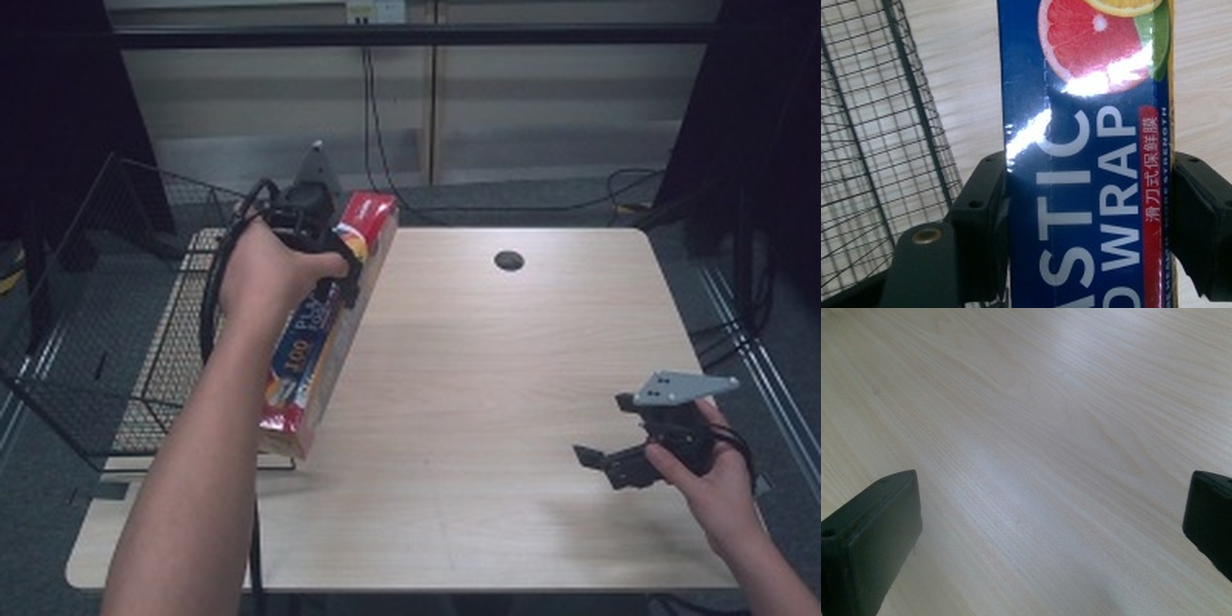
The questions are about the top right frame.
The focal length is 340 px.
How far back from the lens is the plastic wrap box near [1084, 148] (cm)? 8.2 cm
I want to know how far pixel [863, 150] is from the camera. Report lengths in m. 0.297 m
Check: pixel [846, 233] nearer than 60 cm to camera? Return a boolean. true
